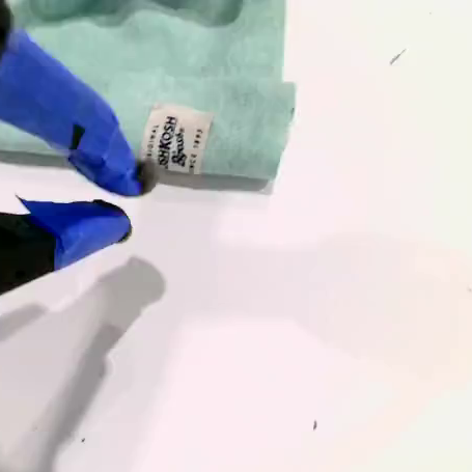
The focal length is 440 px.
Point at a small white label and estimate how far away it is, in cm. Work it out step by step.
Pixel: (177, 130)
Endpoints: (145, 131), (205, 145)
Size in the image = sqrt((205 - 145)**2 + (145 - 131)**2) = 62 px
True size ~ 1.9 cm
Depth = focal length * true size / size in the image = 440 * 1.9 / 62 = 13.5 cm
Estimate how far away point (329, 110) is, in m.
0.15
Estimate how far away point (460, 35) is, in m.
0.15
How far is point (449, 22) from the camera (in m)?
0.16
